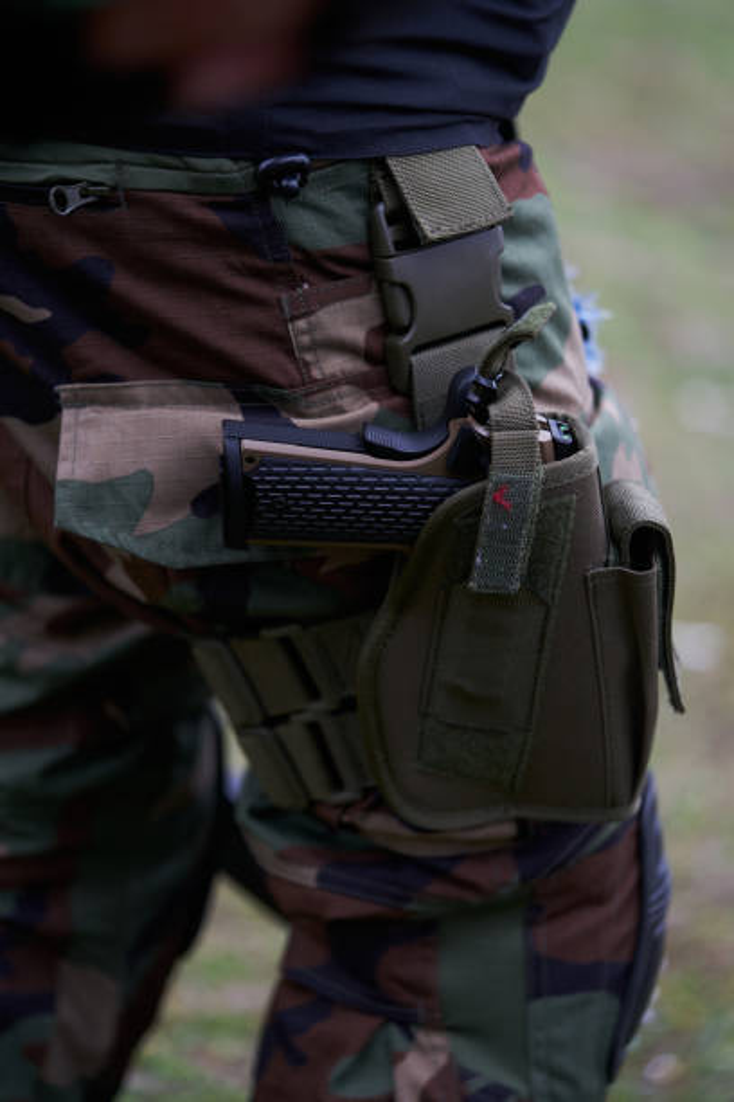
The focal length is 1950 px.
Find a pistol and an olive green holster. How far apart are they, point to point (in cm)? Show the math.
Pistol: at (355, 476), depth ≈ 76.1 cm
Olive green holster: at (524, 649), depth ≈ 79.7 cm
Offset in the image plane ≈ 9.8 cm
Depth offset = 79.7 - 76.1 = 3.6 cm
Straight-line distance = sqrt(offset in the image plane^2 + depth offset^2) = sqrt(9.8^2 + 3.6^2) = 10.4 cm
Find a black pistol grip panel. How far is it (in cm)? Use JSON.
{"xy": [337, 503], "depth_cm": 76.1}
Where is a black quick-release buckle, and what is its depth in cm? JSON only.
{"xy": [436, 290], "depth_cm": 77.3}
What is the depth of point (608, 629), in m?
0.798
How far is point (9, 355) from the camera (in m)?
0.787
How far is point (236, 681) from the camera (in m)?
0.840
